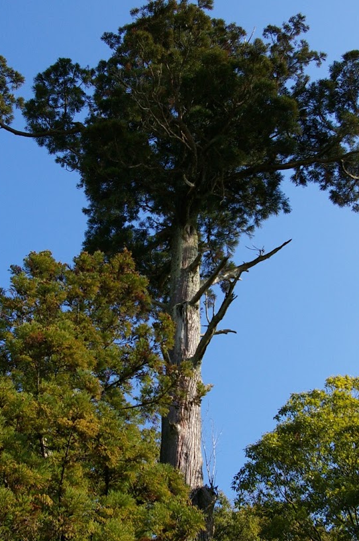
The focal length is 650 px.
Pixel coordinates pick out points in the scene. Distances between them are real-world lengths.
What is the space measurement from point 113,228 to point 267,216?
9.16 ft

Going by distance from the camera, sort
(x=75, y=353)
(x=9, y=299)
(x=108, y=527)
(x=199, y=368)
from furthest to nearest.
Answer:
(x=199, y=368) > (x=9, y=299) > (x=75, y=353) > (x=108, y=527)

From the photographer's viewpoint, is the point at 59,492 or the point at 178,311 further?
the point at 178,311

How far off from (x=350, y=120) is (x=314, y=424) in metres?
4.93

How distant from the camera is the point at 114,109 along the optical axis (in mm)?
10442

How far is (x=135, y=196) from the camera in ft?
36.1

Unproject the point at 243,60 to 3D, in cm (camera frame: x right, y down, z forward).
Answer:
(98, -322, 1024)

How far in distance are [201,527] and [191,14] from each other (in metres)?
9.55

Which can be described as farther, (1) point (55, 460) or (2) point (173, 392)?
(2) point (173, 392)

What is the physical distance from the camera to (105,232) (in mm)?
11164

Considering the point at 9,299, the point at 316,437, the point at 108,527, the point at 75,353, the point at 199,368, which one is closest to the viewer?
the point at 108,527

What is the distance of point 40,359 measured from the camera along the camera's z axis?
193 inches

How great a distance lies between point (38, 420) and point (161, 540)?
128 centimetres

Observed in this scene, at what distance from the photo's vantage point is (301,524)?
374 inches

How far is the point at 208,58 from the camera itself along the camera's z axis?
33.1 ft

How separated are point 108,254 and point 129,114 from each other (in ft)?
7.26

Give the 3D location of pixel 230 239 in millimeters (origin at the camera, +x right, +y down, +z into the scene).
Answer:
(920, -548, 11739)

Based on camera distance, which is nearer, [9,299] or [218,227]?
[9,299]

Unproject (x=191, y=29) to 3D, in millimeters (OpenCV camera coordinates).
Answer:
(218, -4235, 11782)

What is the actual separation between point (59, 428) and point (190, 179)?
6.92 meters

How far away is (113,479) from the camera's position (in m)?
4.70

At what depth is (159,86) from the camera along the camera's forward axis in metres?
10.0

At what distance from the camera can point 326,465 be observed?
9.65 m
